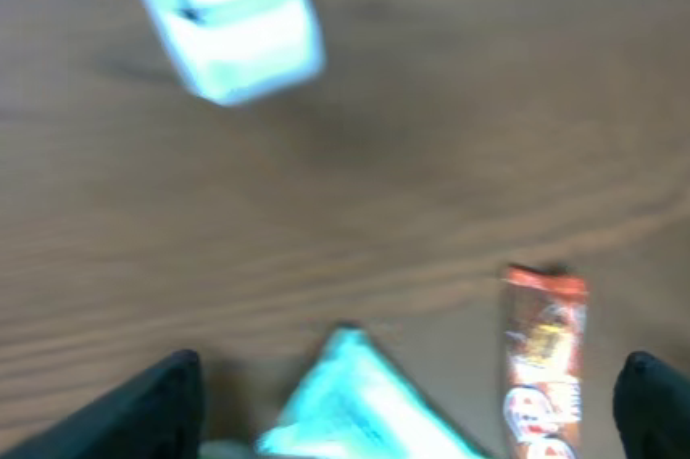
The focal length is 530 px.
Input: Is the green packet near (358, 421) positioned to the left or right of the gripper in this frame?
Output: left
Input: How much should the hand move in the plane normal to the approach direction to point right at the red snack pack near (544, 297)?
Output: right: 9.7 cm, down: 15.5 cm
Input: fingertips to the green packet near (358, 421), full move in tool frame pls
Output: left: 3.0 cm, down: 19.8 cm, forward: 16.0 cm
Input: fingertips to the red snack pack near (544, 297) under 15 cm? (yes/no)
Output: no
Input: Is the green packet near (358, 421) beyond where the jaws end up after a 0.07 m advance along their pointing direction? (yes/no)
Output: yes
